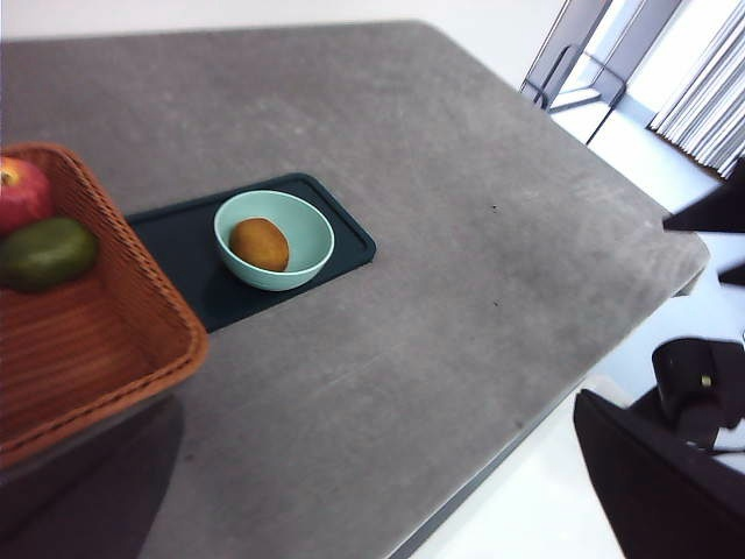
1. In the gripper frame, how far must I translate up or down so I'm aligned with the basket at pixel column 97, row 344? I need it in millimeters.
137 down
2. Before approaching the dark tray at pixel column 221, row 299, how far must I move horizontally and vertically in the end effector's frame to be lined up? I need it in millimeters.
161 to the left, 133 down
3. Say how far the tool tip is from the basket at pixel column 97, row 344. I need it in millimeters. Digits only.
406
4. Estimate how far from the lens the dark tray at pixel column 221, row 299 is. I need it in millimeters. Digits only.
530
